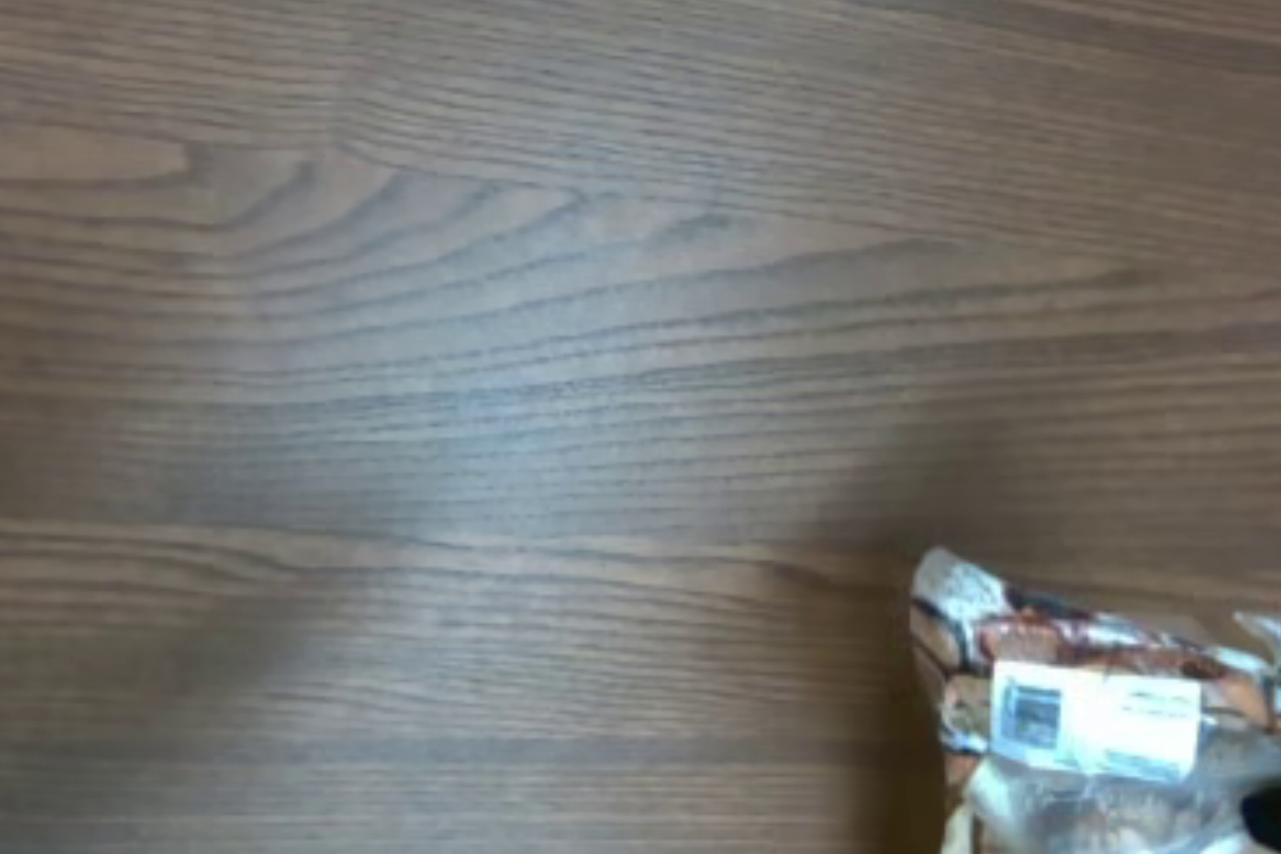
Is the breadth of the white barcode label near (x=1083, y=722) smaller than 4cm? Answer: Yep.
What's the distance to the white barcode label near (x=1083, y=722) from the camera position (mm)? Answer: 316mm.
